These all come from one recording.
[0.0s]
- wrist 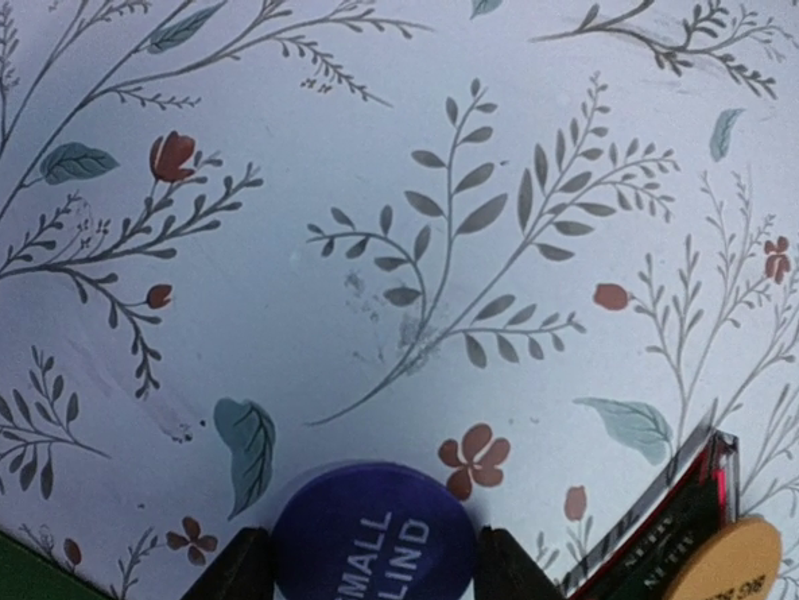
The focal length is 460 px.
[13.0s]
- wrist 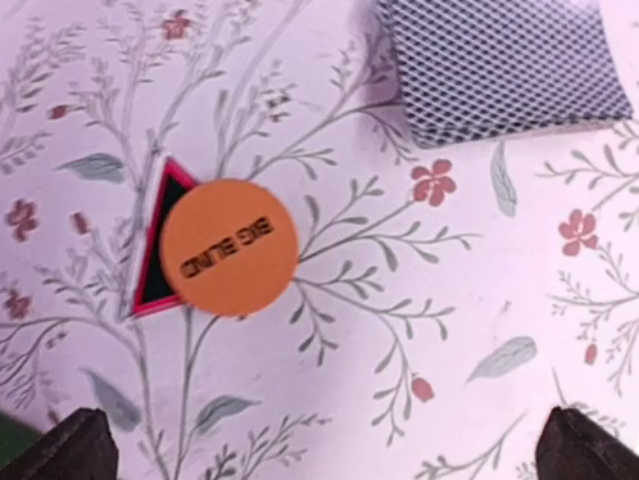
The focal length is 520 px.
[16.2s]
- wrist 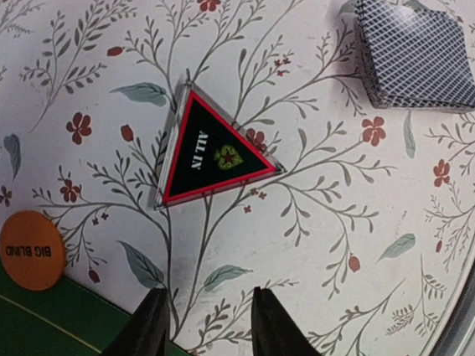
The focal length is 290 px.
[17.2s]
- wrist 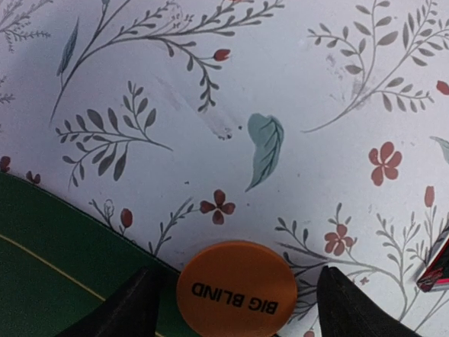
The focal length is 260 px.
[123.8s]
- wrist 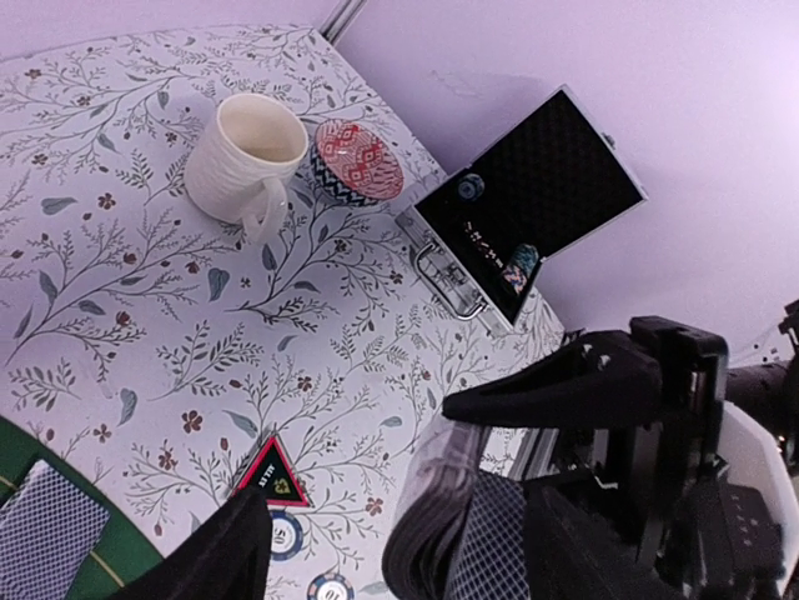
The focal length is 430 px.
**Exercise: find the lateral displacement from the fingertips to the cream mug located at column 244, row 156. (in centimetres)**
Left 12.2 cm.

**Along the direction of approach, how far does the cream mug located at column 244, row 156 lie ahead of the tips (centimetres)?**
26.5 cm.

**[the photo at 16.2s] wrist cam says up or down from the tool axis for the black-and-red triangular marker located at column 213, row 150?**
Up.

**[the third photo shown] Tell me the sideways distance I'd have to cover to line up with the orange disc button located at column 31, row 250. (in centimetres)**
Left 10.5 cm.

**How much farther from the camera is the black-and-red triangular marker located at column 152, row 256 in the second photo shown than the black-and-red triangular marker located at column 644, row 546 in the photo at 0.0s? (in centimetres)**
9.3 cm.

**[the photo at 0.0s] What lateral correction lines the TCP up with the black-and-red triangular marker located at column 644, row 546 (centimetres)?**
Right 7.0 cm.

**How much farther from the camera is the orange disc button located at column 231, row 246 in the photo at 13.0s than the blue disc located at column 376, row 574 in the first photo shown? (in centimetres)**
8.7 cm.

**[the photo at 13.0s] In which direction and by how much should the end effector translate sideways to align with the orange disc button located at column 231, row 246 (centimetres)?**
Left 3.3 cm.

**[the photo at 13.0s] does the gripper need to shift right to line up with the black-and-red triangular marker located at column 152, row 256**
No.

